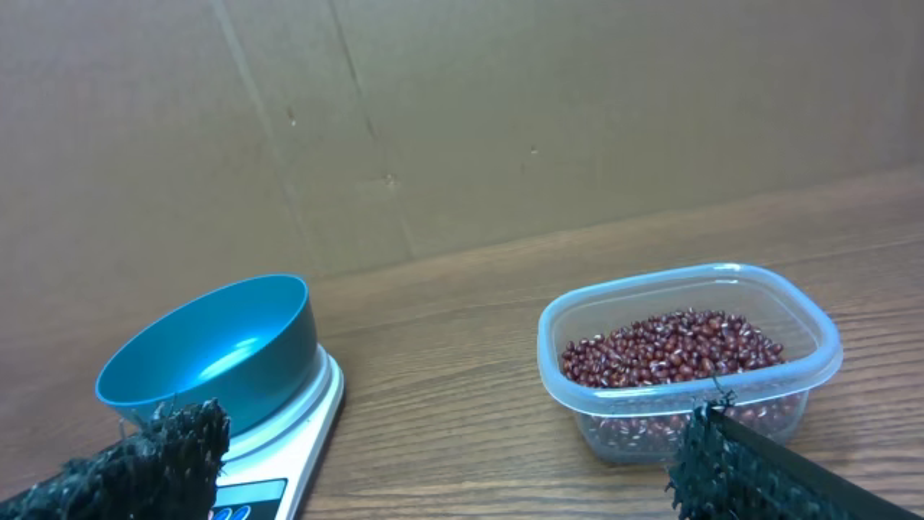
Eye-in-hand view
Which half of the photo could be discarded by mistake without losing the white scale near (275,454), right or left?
Right

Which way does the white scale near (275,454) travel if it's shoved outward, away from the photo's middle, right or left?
Left

